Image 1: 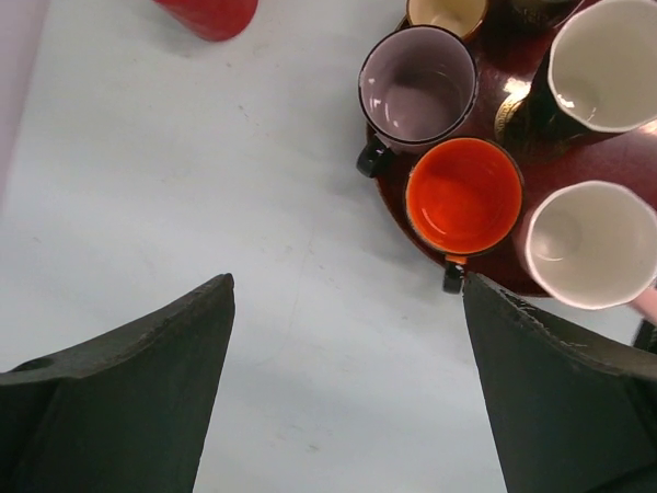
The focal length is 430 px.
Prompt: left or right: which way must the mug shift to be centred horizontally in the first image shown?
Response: left

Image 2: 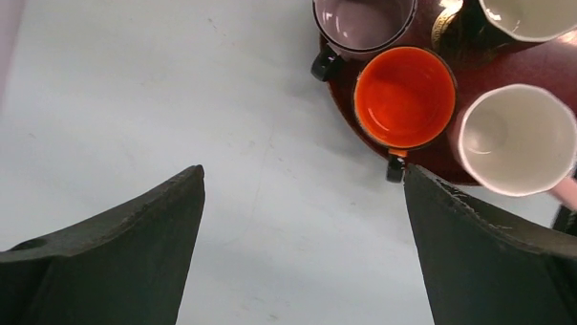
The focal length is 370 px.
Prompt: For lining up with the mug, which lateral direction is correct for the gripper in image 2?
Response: right

